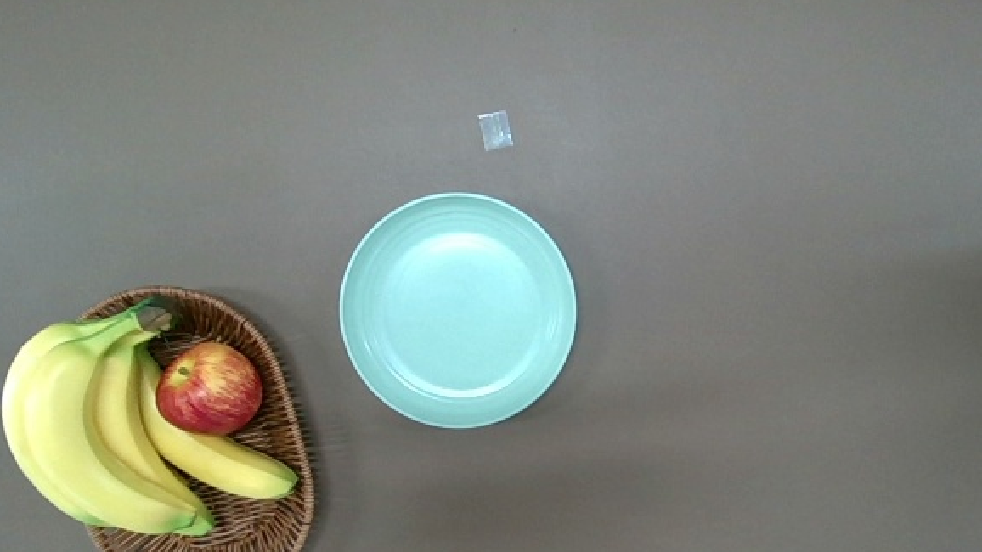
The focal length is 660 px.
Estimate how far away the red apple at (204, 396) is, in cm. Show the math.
Physical span ~ 7.3 cm
Opposite edges: (176, 425), (245, 356)
Span in the image = sqrt((245 - 176)**2 + (425 - 356)**2) = 98 px
Depth = focal length * physical span / span in the image = 660 * 7.3 / 98 = 49.2 cm
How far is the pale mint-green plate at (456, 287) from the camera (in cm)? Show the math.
Physical span ~ 19.6 cm
Opposite edges: (340, 310), (575, 310)
Span in the image = 575 - 340 = 235 px
Depth = focal length * physical span / span in the image = 660 * 19.6 / 235 = 55.0 cm
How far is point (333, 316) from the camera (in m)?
0.576
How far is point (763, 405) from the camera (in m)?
0.582
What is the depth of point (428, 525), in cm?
59.9
